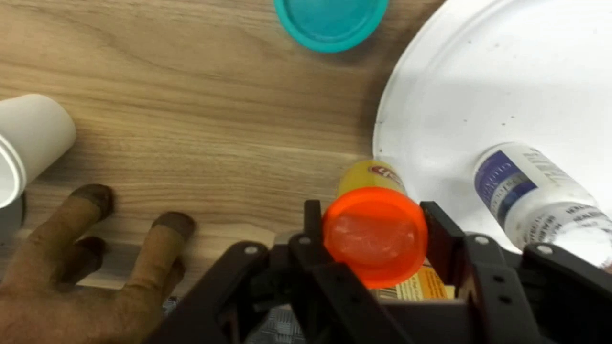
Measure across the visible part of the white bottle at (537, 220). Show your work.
Physical size ≈ 4.7 cm
Edge pixels: (517, 246), (572, 178)
Size in pixels = sqrt((572 - 517)^2 + (246 - 178)^2) = 87 px
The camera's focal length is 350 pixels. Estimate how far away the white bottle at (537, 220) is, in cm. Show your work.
Depth = focal length * physical size / size in pixels = 350 * 4.7 / 87 = 18.9 cm
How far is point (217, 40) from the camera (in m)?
0.219
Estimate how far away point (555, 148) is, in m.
0.234
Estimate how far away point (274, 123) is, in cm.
24.3
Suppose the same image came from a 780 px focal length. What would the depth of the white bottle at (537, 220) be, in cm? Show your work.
Depth = focal length * physical size / size in pixels = 780 * 4.7 / 87 = 42.1 cm
